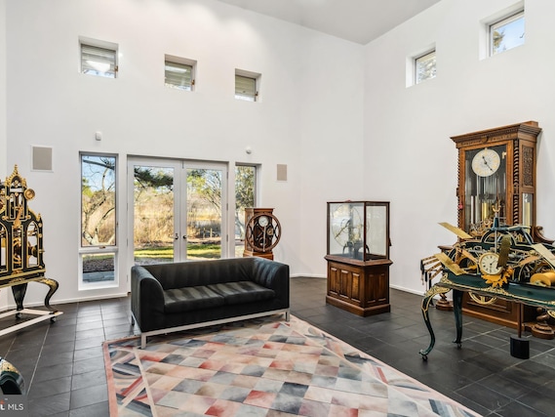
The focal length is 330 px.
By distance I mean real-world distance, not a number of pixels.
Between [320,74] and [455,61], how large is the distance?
272 cm

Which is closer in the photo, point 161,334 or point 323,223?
point 161,334

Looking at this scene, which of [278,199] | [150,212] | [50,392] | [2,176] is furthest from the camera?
[278,199]

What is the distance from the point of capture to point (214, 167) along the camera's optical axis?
21.1ft

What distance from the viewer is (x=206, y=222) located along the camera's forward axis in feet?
21.0

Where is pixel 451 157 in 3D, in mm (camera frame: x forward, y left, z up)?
(5489, -2848, 832)

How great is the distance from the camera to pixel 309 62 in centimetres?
726

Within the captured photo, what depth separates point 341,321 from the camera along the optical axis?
14.4ft

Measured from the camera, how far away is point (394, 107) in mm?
6531

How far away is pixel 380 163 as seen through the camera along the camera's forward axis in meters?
6.84

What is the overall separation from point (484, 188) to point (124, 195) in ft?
18.2

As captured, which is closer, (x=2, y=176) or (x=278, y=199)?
(x=2, y=176)

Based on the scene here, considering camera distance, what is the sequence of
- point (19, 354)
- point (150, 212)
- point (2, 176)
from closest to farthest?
point (19, 354), point (2, 176), point (150, 212)

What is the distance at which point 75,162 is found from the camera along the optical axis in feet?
17.2

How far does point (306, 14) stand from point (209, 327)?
615cm

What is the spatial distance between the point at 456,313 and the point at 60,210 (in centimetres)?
566

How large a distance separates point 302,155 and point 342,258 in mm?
2989

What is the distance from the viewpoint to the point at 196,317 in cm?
376

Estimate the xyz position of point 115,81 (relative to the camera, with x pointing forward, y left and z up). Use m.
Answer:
(5.48, 2.70, 2.11)

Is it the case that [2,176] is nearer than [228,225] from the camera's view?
Yes

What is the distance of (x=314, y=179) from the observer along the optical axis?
23.8ft

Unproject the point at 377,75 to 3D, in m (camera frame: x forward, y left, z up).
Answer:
(6.95, -2.09, 2.76)

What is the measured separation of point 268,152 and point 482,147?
3781 millimetres
